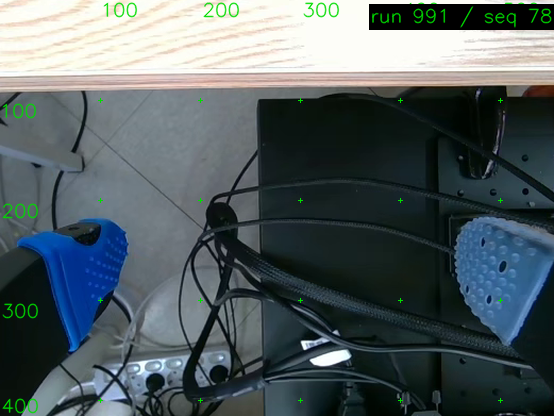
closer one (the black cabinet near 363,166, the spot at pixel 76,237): The spot at pixel 76,237
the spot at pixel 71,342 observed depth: 9.2 cm
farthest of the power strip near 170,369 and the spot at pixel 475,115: The power strip near 170,369
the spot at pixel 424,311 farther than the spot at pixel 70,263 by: 28.7 cm
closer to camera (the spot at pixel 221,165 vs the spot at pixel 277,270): The spot at pixel 277,270
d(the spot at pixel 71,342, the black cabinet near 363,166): 30.8 cm
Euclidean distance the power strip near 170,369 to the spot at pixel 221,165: 39.8 cm
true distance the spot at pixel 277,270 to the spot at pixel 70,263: 26.6 cm
